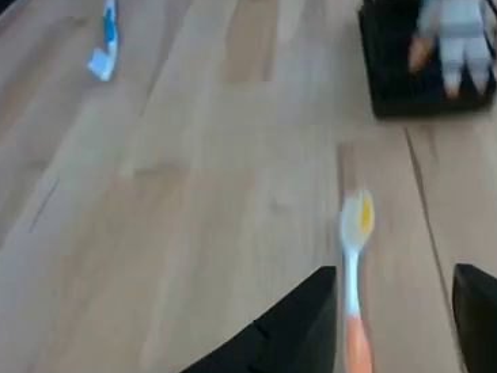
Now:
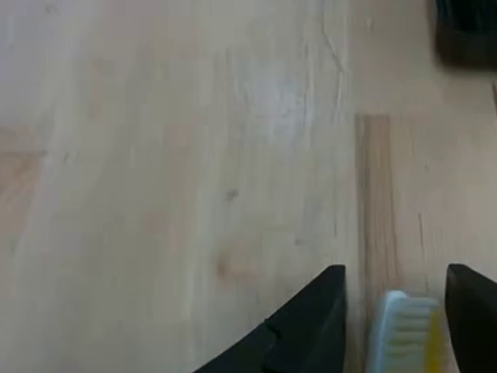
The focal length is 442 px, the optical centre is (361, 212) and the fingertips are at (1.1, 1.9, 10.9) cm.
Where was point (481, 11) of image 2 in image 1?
[390, 91]
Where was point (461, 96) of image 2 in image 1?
[388, 133]
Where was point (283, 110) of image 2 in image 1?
[300, 145]
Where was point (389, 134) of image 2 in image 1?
[352, 152]
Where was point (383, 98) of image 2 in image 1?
[349, 134]
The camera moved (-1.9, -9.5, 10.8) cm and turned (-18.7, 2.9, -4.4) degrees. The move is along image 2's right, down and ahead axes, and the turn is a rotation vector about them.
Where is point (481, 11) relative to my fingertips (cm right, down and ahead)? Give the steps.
In image 1: (390, 91)
Lens distortion: small
Corrected for the turn = (390, 91) rotated by (18.7, -2.9, 4.4) degrees = (387, -83)
Parallax in x = 387 − 481 = -94 px
Pixels from centre = 387 − 361 = 26 px
Depth = (focal length × move right − pixels from centre × move ahead) / parallax = (442 × (-1.9) − 26 × 10.8) / (-94) = (-839.8 − 280.8) / (-94) = -1120.6 / (-94) = 11.9 cm
Right of the camera = (x − centre x) × depth / focal length = (481 − 361) × 11.9 / 442 = 3.2 cm
Down from the camera = (y − centre y) × depth / focal length = (11 − 212) × 11.9 / 442 = -5.4 cm
Offset = (right, down, depth) − fingertips = (3.2, -5.4, 11.9) − (1.1, 1.9, 10.9) = (2.1, -7.3, 1.0) cm
If I closed now, would that point be between the fingertips? no
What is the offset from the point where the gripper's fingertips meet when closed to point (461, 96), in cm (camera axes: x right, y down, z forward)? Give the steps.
In image 1: (388, 133)
Lens distortion: small
Corrected for the turn = (388, 133) rotated by (18.7, -2.9, 4.4) degrees = (380, -29)
Parallax in y = -29 − 96 = -125 px
Pixels from centre = -29 − 212 = -241 px
Depth = (focal length × move down − pixels from centre × move ahead) / parallax = (442 × (-9.5) − (-241) × 10.8) / (-125) = (-4199 − (-2602.8)) / (-125) = -1596.2 / (-125) = 12.8 cm
Right of the camera = (x − centre x) × depth / focal length = (461 − 361) × 12.8 / 442 = 2.9 cm
Down from the camera = (y − centre y) × depth / focal length = (96 − 212) × 12.8 / 442 = -3.4 cm
Offset = (right, down, depth) − fingertips = (2.9, -3.4, 12.8) − (1.1, 1.9, 10.9) = (1.8, -5.3, 1.9) cm
If I closed now, would that point be between the fingertips? no
